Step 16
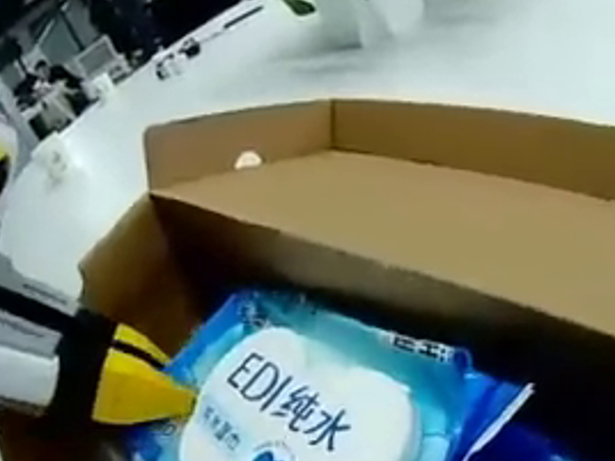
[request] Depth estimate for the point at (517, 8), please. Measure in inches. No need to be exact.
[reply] The camera's distance to the point at (517, 8) comes out to 21 inches.
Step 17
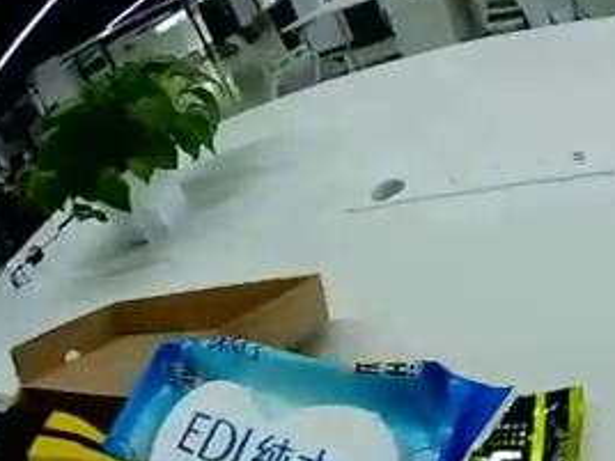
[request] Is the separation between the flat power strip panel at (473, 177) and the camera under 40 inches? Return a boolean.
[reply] True
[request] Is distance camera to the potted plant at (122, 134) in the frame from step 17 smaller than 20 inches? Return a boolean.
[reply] False
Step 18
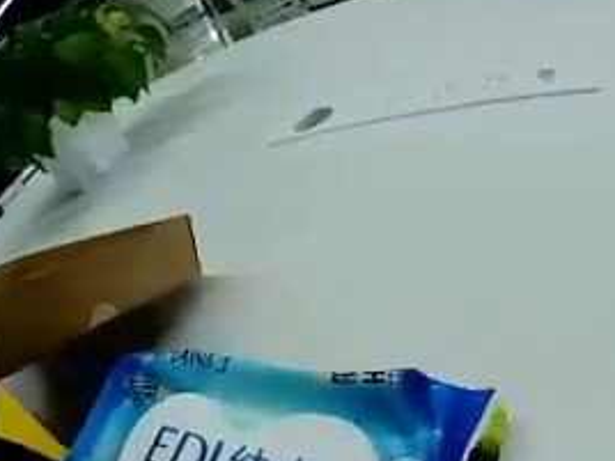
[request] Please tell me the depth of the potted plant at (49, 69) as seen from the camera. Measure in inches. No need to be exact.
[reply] The camera sees the potted plant at (49, 69) at a depth of 23 inches.
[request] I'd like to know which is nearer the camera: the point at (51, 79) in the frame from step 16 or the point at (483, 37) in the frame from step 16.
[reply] Weighing the point at (51, 79) in the frame from step 16 against the point at (483, 37) in the frame from step 16 for camera distance, the nearer is the point at (483, 37) in the frame from step 16.
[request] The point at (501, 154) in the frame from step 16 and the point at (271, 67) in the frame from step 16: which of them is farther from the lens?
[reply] Between the point at (501, 154) in the frame from step 16 and the point at (271, 67) in the frame from step 16, the greater distance from the camera belongs to the point at (271, 67) in the frame from step 16.
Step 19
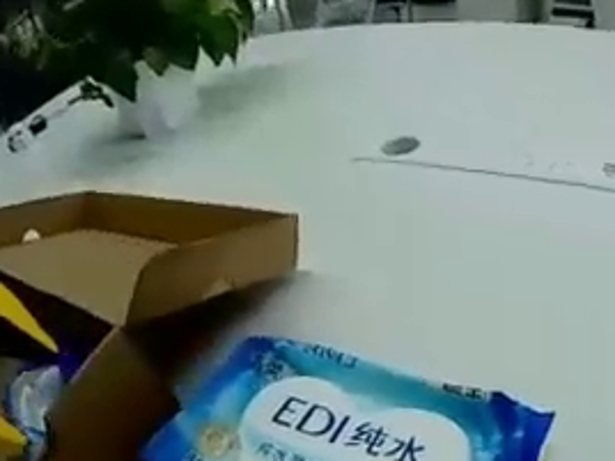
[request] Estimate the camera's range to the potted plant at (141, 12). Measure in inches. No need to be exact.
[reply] The image puts the potted plant at (141, 12) at a depth of 25 inches.
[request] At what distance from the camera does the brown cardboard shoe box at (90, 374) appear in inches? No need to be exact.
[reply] Seen from the camera, the brown cardboard shoe box at (90, 374) lies at a depth of 8 inches.
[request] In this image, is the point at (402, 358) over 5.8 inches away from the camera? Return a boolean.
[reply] True
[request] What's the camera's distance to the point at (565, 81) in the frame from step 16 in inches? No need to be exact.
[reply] The image puts the point at (565, 81) in the frame from step 16 at a depth of 14 inches.
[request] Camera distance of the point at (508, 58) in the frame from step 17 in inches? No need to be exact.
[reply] The camera's distance to the point at (508, 58) in the frame from step 17 comes out to 29 inches.
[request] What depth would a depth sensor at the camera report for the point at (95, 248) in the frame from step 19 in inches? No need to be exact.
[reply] The estimated depth of the point at (95, 248) in the frame from step 19 from the camera is 16 inches.
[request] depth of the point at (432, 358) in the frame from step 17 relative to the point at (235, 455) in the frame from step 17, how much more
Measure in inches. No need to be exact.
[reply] The front-to-back separation from the point at (235, 455) in the frame from step 17 back to the point at (432, 358) in the frame from step 17 is 6 inches.
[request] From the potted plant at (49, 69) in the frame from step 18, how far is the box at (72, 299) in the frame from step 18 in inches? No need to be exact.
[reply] The distance of the potted plant at (49, 69) in the frame from step 18 from the box at (72, 299) in the frame from step 18 is about 21 inches.
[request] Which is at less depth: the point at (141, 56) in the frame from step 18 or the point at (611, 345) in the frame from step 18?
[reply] Between the point at (141, 56) in the frame from step 18 and the point at (611, 345) in the frame from step 18, the one that comes first in depth is the point at (611, 345) in the frame from step 18.
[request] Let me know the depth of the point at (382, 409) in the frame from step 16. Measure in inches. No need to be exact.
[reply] The point at (382, 409) in the frame from step 16 lies at roughly 5 inches from the camera.
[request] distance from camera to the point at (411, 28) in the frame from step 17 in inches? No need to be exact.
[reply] From the look of it, the point at (411, 28) in the frame from step 17 is 116 inches from the camera.
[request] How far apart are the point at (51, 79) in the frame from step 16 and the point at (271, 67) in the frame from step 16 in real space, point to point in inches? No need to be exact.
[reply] The Euclidean distance from the point at (51, 79) in the frame from step 16 to the point at (271, 67) in the frame from step 16 measures 223 inches.
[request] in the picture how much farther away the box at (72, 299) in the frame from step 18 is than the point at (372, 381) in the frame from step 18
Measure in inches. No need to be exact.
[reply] The front-to-back separation from the point at (372, 381) in the frame from step 18 back to the box at (72, 299) in the frame from step 18 is 3 inches.
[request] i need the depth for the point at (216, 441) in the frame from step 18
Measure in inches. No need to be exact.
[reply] Seen from the camera, the point at (216, 441) in the frame from step 18 lies at a depth of 6 inches.
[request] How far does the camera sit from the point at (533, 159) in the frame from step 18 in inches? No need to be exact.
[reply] The point at (533, 159) in the frame from step 18 has a depth from the camera of 10 inches.
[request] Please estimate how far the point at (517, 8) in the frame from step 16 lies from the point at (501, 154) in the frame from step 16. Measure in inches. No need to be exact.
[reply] The vector from the point at (517, 8) in the frame from step 16 to the point at (501, 154) in the frame from step 16 has a length of 15 inches.
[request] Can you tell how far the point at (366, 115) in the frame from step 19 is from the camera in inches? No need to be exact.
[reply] In camera coordinates, the point at (366, 115) in the frame from step 19 has a depth of 23 inches.
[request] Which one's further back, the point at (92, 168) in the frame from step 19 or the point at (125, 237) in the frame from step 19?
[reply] Of the point at (92, 168) in the frame from step 19 and the point at (125, 237) in the frame from step 19, the camera is farther from the point at (92, 168) in the frame from step 19.
